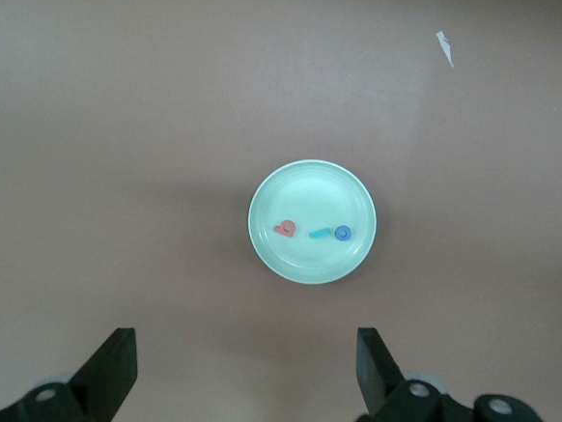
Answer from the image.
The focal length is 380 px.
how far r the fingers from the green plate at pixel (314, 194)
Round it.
44 centimetres.
